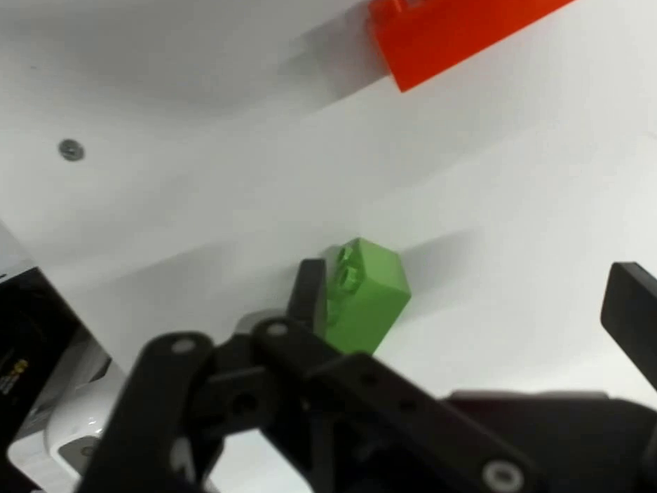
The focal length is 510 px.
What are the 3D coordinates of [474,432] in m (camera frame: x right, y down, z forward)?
(0.021, 0.027, 0.073)

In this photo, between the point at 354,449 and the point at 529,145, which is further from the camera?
the point at 529,145

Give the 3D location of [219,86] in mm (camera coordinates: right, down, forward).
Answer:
(-36, -54, 177)

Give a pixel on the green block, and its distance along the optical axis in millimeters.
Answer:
(375,299), 181 millimeters

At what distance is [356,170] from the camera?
0.191 meters

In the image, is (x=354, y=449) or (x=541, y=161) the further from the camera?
(x=541, y=161)

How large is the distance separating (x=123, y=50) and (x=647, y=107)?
18.5 centimetres

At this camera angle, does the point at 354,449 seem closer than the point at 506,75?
Yes

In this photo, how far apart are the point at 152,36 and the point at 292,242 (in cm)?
8.5

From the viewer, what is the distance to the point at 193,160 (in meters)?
0.188

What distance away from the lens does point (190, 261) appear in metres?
0.206

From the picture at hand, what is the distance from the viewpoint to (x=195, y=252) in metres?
0.204

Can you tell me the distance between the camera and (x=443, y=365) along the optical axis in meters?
0.234

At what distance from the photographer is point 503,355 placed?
0.231 meters

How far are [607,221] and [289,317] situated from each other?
0.150m

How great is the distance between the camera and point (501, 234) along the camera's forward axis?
0.670 feet

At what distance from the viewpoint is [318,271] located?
146 millimetres

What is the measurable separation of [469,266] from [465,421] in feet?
0.463
